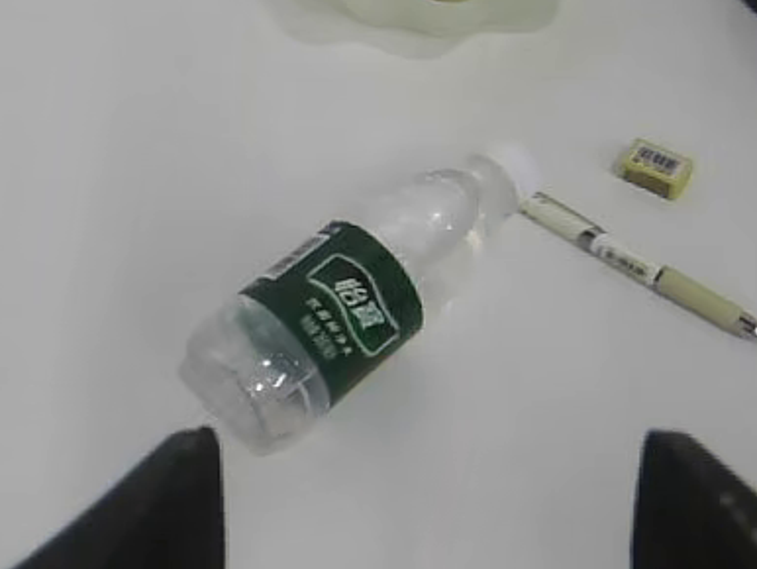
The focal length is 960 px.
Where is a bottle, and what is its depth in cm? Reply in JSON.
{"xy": [308, 330], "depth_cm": 36.0}
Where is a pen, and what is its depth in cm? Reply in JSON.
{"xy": [565, 222], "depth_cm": 45.9}
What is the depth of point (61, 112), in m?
0.519
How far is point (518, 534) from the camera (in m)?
0.365
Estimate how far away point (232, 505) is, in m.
0.373
